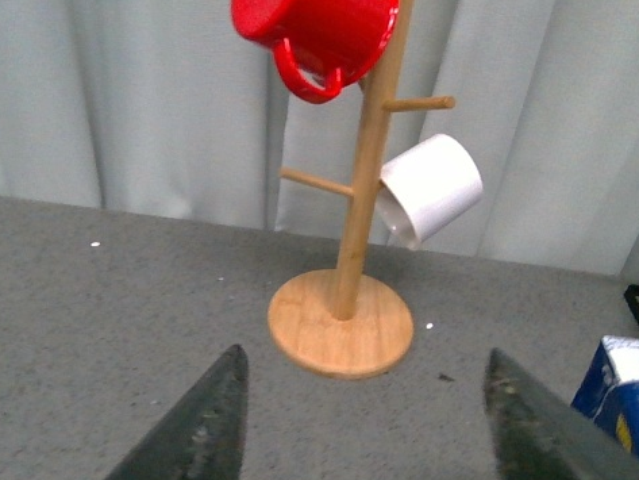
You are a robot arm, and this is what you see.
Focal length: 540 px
**Question:** Which is further into the scene, the spot at (176, 340) or the spot at (453, 467)? Tell me briefly.
**Answer:** The spot at (176, 340) is farther.

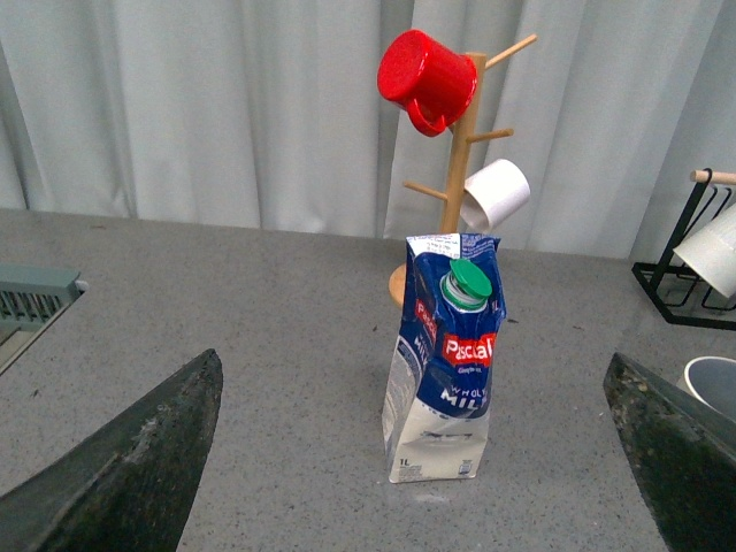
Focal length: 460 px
**Question:** Which is further into the scene, the spot at (163, 145) or the spot at (386, 17)? Tell me briefly.
**Answer:** The spot at (163, 145) is farther.

